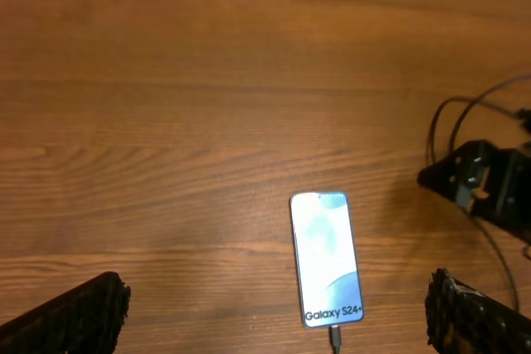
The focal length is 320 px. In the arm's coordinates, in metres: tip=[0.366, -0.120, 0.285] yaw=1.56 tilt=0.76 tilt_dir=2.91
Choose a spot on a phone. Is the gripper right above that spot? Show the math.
Phone: pixel (331, 300)
Going straight down, the gripper lands at: (226, 273)
Offset right in the image ≈ 0.124 m
Offset up in the image ≈ -0.029 m
Image right, in the arm's axes = (cos(yaw), sin(yaw)) = (cos(1.56), sin(1.56)) = (0.011, 1.000)
Image up, in the arm's axes = (-sin(yaw), cos(yaw)) = (-1.000, 0.011)
Move = offset right × image right + offset up × image up = 0.124 × (0.011, 1.000) + (-0.029) × (-1.000, 0.011) = (0.030, 0.124) m
Goal = tip + move = (0.366, -0.120) + (0.030, 0.124) = (0.396, 0.004) m
Distance to move = √(0.030² + 0.124²) = 0.128 m
Lined up (within 0.02 m)? 0.128 ≥ 0.02, so no
